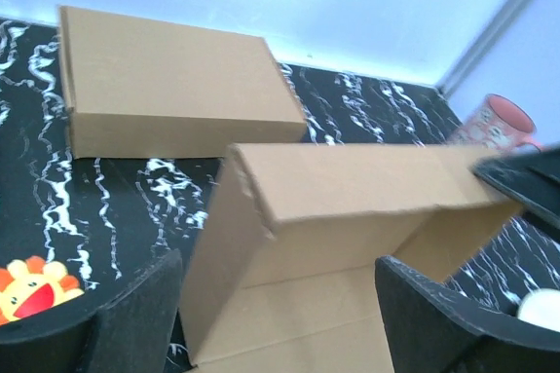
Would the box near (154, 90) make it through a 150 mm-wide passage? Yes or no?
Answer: no
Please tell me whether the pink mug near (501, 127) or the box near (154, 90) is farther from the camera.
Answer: the pink mug
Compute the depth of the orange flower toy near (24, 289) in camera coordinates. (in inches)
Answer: 10.9 in
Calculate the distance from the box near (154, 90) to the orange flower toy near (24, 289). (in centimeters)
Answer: 23.1 cm
